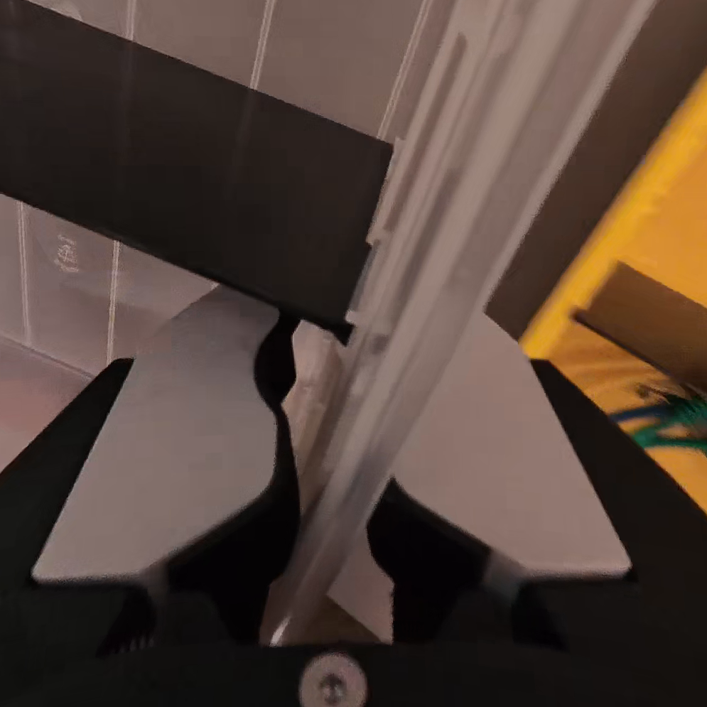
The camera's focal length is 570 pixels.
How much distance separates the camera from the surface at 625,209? About 16.2 centimetres
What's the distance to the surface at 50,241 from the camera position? About 18.6 centimetres
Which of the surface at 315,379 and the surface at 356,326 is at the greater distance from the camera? The surface at 315,379
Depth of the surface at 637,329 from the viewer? About 24.5 centimetres
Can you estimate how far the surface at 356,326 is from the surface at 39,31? About 12.7 centimetres
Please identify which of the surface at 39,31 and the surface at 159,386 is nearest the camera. The surface at 159,386
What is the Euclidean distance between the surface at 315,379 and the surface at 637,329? About 16.8 centimetres
